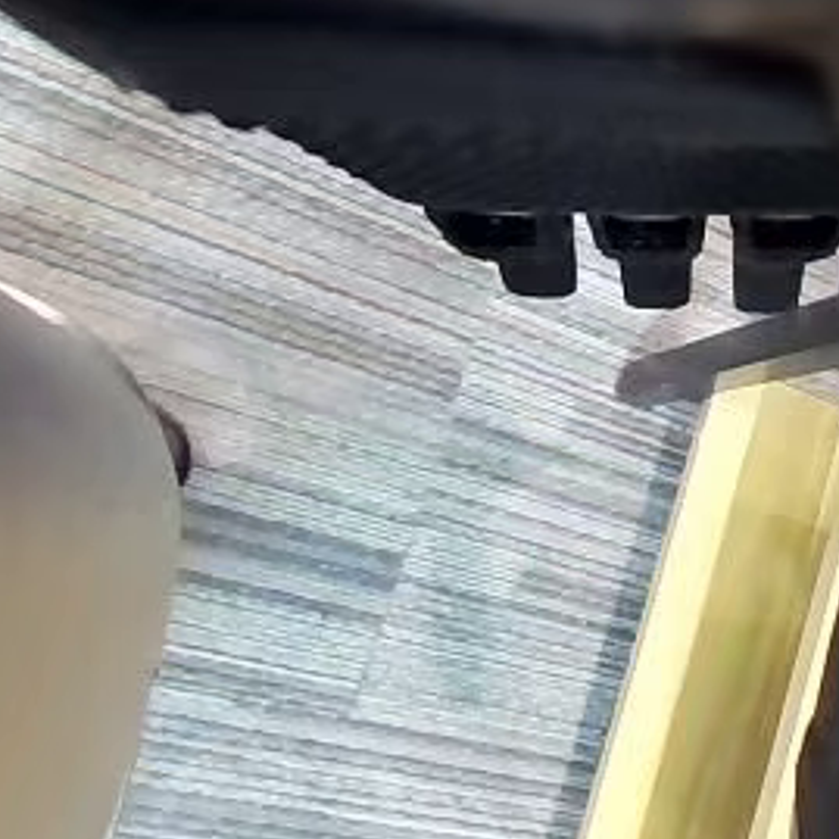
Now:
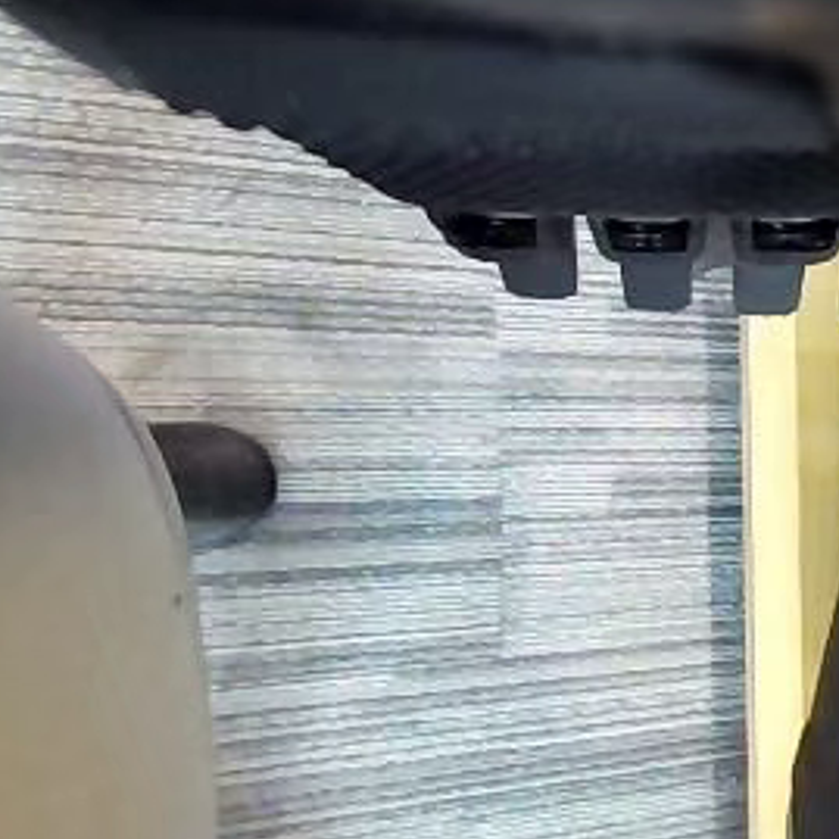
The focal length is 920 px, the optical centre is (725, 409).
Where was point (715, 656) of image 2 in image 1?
[567, 779]
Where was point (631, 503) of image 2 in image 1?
[533, 599]
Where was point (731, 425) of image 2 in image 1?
[654, 552]
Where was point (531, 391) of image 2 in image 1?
[471, 462]
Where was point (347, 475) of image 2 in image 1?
[259, 489]
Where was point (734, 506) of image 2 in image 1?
[631, 633]
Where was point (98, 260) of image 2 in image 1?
[97, 216]
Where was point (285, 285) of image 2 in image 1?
[267, 292]
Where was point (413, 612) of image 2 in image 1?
[275, 644]
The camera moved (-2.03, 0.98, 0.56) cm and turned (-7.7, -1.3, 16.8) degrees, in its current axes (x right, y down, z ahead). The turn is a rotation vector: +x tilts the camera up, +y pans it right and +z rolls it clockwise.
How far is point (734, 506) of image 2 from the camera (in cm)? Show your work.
Same point in image 1: (631, 633)
Lens distortion: small
With the camera's turn undone = (631, 633) rotated by (7.7, 1.3, -16.8) degrees = (703, 521)
Shift in x = 703 - 734 = -31 px
Pixels from centre = 703 - 725 = -22 px
Depth = (focal length * move right - pixels from centre * move ahead) / shift = (920 * (-2.03) - (-22) * 0.56) / (-31) = (-1867.6 - (-12.32)) / (-31) = -1855.28 / (-31) = 59.8 cm
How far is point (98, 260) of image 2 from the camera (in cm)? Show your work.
Same point in image 1: (97, 216)
Lens distortion: small
With the camera's turn undone = (97, 216) rotated by (7.7, 1.3, -16.8) degrees = (66, 280)
Shift in x = 66 - 98 = -32 px
Pixels from centre = 66 - 725 = -659 px
Depth = (focal length * move right - pixels from centre * move ahead) / shift = (920 * (-2.03) - (-659) * 0.56) / (-32) = (-1867.6 - (-369.04)) / (-32) = -1498.56 / (-32) = 46.8 cm
